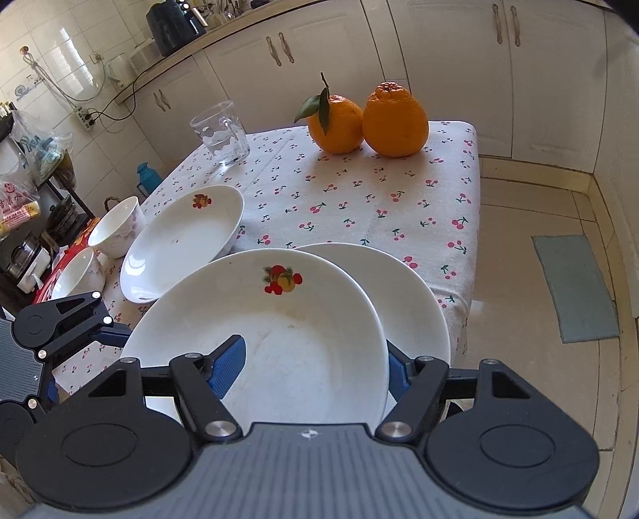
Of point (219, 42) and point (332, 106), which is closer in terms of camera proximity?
point (332, 106)

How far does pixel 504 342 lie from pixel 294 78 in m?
1.181

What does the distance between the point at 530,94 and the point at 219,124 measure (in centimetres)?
98.0

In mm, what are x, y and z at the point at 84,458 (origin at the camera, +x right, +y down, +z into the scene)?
(-45, 37, 38)

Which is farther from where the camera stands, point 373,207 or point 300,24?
point 300,24

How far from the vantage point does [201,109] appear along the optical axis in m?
1.319

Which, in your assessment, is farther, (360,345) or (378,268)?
(378,268)

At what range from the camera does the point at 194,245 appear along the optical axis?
13.78 inches

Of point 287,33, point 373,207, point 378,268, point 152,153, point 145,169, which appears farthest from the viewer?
point 152,153

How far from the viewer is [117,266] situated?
397 mm

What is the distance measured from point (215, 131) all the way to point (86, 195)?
1.568 meters

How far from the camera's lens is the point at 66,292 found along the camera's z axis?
0.362 m

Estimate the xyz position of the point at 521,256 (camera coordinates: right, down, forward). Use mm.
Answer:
(661, -55, 757)

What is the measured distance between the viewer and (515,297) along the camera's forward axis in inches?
27.54

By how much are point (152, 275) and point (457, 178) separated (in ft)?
1.236

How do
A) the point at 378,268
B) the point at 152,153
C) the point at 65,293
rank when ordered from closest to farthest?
1. the point at 378,268
2. the point at 65,293
3. the point at 152,153

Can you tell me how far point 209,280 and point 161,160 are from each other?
2044 millimetres

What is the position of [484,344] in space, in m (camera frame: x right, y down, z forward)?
(0.457, 0.184, 0.667)

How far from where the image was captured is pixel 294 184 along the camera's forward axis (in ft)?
1.195

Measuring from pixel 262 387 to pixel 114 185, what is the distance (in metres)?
1.940

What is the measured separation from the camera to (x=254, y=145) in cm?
49.1

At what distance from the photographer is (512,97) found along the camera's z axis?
27.35 inches

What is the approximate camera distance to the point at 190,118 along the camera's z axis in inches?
54.94
